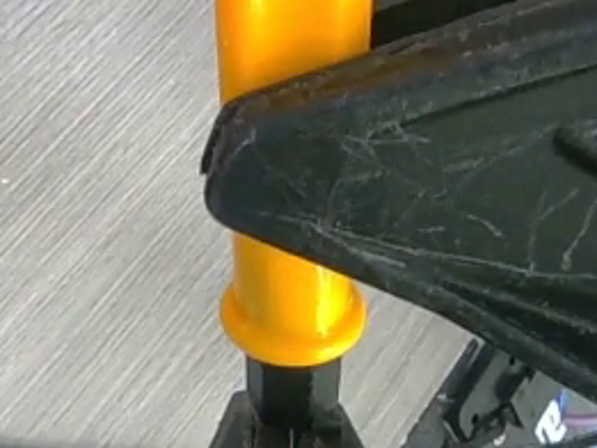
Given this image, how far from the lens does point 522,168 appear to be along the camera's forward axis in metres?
0.090

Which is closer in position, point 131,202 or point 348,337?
point 348,337

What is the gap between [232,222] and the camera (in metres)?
0.097

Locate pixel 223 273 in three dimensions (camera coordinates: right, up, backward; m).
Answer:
(-0.029, -0.019, -0.343)

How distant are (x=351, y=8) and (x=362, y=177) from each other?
0.017 meters

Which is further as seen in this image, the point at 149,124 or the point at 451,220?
the point at 149,124

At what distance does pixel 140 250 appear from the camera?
12.46 inches

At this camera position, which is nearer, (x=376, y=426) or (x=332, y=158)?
(x=332, y=158)

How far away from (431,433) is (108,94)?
249 mm

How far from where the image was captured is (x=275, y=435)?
117 mm

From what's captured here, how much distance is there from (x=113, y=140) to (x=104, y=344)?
0.070m

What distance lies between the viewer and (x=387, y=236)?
3.80 inches

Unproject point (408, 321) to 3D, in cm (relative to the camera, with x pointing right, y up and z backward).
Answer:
(5.2, -4.7, -42.7)

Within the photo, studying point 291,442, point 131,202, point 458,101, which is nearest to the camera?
point 458,101

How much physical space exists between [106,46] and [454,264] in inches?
8.84

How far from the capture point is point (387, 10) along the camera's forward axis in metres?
0.103

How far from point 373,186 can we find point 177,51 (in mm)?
238

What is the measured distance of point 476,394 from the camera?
18.09 inches

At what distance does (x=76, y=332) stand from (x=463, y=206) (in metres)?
0.231

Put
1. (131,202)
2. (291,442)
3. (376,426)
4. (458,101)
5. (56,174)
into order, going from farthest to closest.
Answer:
(376,426) → (131,202) → (56,174) → (291,442) → (458,101)

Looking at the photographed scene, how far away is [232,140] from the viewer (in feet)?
0.299

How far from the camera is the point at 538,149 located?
3.48 inches

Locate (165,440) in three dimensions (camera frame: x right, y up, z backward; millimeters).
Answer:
(-50, -81, -334)
